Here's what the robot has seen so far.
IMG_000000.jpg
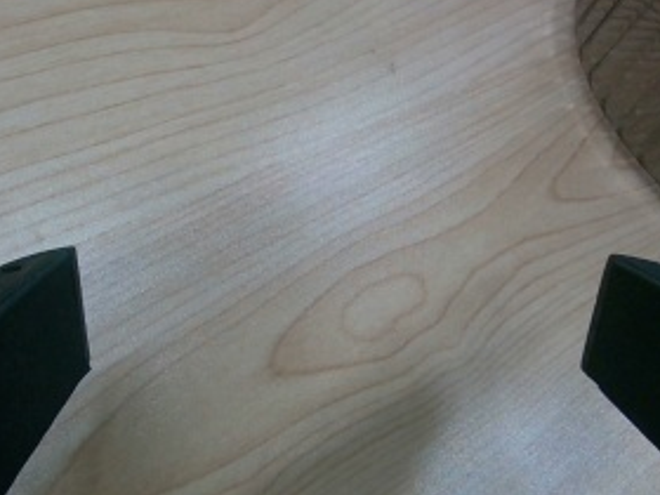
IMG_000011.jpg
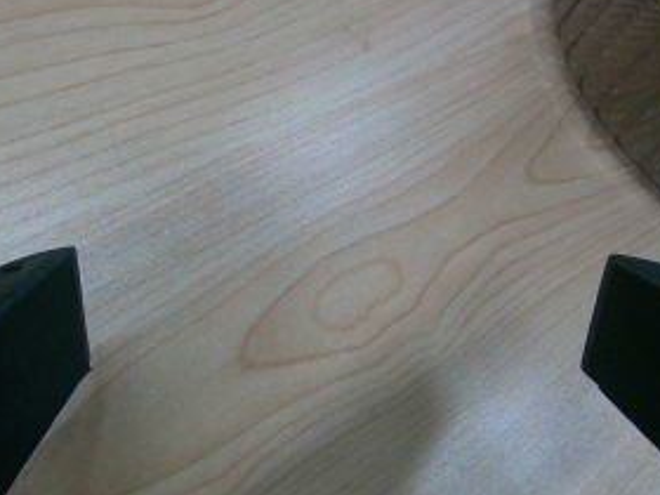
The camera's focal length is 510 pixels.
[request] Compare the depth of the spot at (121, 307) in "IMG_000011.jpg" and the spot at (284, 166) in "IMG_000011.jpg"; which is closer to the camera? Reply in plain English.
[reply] When the spot at (121, 307) in "IMG_000011.jpg" and the spot at (284, 166) in "IMG_000011.jpg" are compared by distance to the camera, the closer is the spot at (121, 307) in "IMG_000011.jpg".
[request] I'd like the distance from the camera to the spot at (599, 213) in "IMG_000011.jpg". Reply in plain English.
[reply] The spot at (599, 213) in "IMG_000011.jpg" has a depth from the camera of 15.2 centimeters.
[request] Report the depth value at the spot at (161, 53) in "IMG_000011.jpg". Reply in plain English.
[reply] The camera sees the spot at (161, 53) in "IMG_000011.jpg" at a depth of 13.5 centimeters.
